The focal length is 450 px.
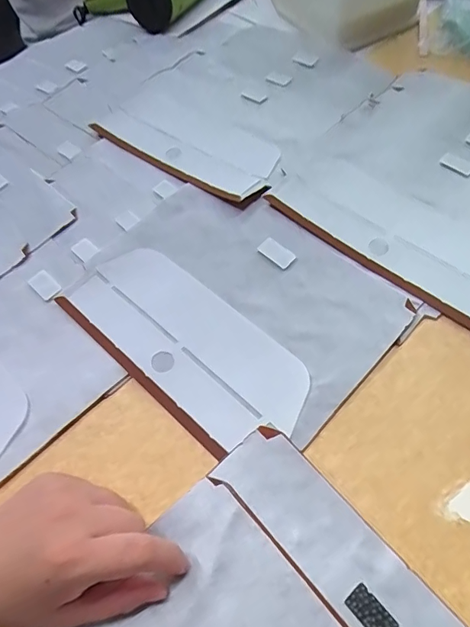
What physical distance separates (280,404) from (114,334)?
0.148 m

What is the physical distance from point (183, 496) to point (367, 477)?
0.418ft

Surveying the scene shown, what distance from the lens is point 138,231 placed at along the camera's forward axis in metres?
0.430

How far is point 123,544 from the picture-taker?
0.255 meters

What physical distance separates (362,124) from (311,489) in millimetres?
385

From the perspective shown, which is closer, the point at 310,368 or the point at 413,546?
the point at 413,546

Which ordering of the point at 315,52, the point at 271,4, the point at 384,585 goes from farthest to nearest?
the point at 271,4, the point at 315,52, the point at 384,585

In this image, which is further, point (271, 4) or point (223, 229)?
point (271, 4)

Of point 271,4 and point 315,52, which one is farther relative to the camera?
point 271,4

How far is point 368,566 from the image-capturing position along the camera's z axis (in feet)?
0.913

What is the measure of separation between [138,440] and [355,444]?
0.157 m

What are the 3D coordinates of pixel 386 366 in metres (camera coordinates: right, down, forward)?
(0.117, 0.041, 0.345)

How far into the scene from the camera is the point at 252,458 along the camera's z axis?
1.042ft

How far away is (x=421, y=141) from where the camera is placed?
1.571 ft

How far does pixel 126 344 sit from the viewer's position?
366mm

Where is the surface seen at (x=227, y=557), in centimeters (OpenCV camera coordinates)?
(-0.5, 15.7, 28.8)

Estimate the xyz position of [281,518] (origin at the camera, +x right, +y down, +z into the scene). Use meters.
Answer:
(0.031, 0.137, 0.300)

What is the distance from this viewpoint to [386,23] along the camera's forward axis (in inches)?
23.72

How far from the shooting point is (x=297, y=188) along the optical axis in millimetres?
436

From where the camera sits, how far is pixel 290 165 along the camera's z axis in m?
0.453

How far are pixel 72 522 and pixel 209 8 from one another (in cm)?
81.3

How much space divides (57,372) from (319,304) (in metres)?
0.224

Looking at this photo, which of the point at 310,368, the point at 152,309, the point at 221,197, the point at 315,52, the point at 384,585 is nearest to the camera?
the point at 384,585
